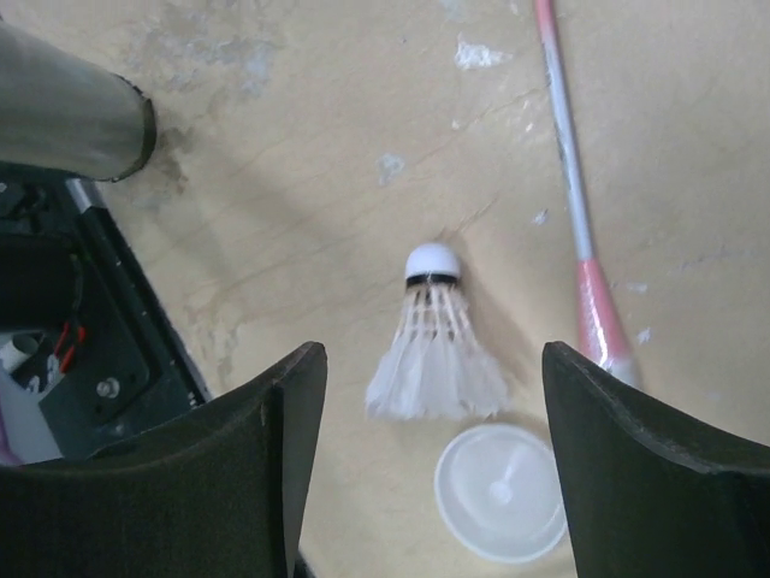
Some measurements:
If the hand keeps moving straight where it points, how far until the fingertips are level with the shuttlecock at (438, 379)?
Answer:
2.7 cm
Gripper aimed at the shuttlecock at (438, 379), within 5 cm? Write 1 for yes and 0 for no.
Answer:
0
